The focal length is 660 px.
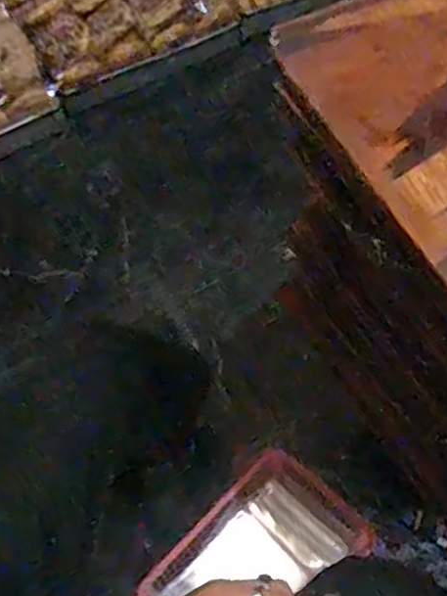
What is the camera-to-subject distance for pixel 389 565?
892mm

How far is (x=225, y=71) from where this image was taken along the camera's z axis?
4.686 feet

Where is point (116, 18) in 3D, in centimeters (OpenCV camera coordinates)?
(-18.6, -51.1, 134.0)

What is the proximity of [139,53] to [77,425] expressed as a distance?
0.732 metres

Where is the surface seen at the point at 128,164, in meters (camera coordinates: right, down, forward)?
(-0.170, -0.244, 1.332)

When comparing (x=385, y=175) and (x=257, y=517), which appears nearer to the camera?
(x=385, y=175)

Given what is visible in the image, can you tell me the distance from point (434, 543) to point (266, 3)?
114.8 cm

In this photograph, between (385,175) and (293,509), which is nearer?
(385,175)

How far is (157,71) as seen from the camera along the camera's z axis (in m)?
1.393

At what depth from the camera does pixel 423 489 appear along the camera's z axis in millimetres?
907

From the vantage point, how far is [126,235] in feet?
4.125

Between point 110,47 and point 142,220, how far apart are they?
34.8 cm

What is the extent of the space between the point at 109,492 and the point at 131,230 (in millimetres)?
469

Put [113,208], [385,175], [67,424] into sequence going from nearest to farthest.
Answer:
[385,175]
[67,424]
[113,208]

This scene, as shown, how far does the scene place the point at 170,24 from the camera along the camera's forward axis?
1.376m

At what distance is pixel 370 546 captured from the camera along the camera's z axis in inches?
35.57

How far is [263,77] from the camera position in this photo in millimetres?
1429

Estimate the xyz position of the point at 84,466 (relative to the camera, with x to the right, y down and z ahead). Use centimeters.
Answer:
(-22.6, 28.5, 112.3)

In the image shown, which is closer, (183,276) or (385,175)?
(385,175)

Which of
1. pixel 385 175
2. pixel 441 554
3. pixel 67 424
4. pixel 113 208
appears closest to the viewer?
pixel 385 175

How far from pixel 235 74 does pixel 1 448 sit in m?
0.858

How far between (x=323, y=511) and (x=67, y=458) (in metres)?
0.445

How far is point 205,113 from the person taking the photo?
4.447 ft
